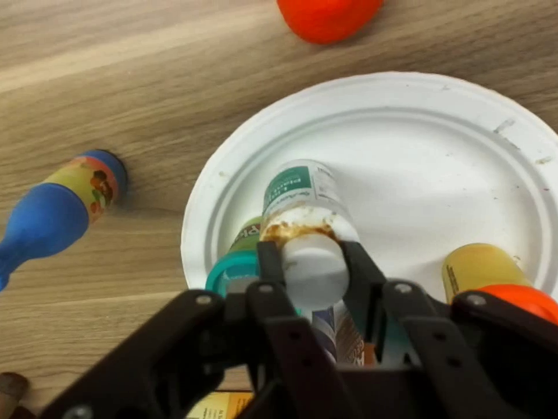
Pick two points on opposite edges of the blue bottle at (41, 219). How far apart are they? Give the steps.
True span ~ 3.2 cm
Opposite edges: (23, 196), (63, 249)
Apparent span = sqrt((63 - 23)**2 + (249 - 196)**2) = 66 px
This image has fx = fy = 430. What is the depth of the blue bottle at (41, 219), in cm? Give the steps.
Depth = focal length * true span / apparent span = 430 * 3.2 / 66 = 20.8 cm
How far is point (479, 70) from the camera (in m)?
0.201
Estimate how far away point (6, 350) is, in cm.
36.1
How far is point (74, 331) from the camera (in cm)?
33.5
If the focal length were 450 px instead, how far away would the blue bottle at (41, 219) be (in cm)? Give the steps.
Depth = focal length * true span / apparent span = 450 * 3.2 / 66 = 21.8 cm
